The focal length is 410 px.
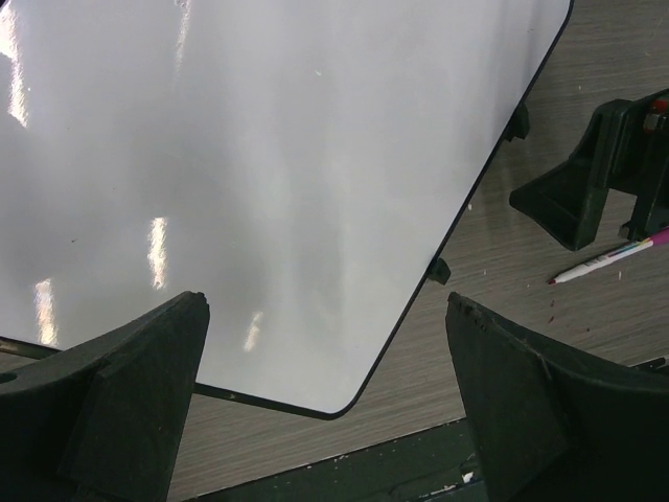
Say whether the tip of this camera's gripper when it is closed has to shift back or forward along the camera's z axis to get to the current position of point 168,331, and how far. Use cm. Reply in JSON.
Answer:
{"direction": "back", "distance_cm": 3.3}

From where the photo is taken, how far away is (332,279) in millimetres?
287

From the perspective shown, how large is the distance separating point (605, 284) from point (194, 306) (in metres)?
0.422

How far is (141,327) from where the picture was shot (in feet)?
0.368

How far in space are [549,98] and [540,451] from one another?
0.401 meters

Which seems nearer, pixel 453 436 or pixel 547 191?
pixel 547 191

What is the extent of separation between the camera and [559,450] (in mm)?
75

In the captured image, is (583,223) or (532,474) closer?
(532,474)

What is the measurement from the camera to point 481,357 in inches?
4.49

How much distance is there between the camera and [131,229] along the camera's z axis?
220 millimetres

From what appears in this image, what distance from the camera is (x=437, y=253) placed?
0.326 meters

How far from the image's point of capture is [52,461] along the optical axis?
2.68 inches

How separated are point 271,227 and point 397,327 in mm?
145

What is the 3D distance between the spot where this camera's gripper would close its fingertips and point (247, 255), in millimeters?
115

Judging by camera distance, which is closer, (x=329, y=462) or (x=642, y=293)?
(x=329, y=462)

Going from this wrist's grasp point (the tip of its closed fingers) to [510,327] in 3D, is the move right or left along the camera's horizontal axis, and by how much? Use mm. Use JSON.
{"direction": "right", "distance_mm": 49}

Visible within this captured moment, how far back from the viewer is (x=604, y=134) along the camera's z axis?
0.796 feet

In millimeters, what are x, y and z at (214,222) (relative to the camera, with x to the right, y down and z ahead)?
(-70, -18, 236)

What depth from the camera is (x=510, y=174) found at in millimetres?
384

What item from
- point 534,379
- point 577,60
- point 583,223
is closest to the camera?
point 534,379

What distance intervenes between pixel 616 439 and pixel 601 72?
1.530ft

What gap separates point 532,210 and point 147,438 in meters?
0.311

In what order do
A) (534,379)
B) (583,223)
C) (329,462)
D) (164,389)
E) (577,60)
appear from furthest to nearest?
(577,60) → (329,462) → (583,223) → (164,389) → (534,379)

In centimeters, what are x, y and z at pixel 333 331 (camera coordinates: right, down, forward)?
(-0.1, 5.6, 29.9)

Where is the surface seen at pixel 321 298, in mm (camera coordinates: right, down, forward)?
(-10, 32, 287)

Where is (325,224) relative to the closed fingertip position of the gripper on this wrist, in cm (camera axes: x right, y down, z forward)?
(-0.3, -3.7, 11.9)

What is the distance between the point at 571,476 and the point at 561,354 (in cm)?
2.5
